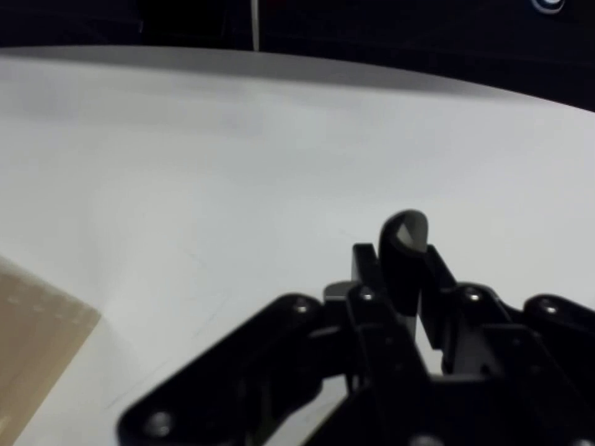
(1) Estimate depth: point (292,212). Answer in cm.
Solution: 27.4cm
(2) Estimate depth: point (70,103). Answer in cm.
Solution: 28.8cm
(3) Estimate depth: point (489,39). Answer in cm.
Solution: 131.1cm
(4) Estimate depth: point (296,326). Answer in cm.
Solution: 11.1cm
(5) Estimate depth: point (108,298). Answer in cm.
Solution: 24.9cm
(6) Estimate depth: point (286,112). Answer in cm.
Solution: 29.8cm
